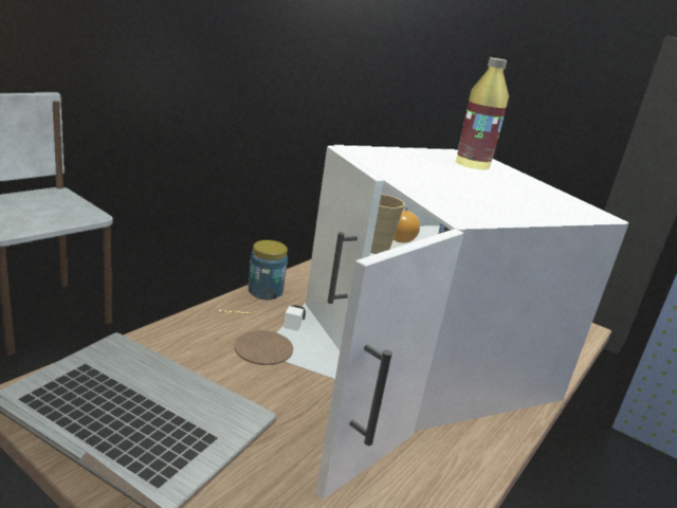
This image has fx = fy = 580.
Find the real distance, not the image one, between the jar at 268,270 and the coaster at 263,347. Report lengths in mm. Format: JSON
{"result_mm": 188}
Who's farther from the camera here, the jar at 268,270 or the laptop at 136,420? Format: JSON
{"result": "jar"}
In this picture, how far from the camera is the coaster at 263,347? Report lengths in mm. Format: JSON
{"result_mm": 1025}
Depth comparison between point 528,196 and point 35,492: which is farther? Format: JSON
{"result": "point 35,492"}
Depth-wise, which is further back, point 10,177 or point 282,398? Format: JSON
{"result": "point 10,177"}
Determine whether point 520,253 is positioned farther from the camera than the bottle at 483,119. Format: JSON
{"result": false}
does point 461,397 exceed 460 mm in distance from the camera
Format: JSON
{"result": true}
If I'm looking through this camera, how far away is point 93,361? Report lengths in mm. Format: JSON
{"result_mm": 910}
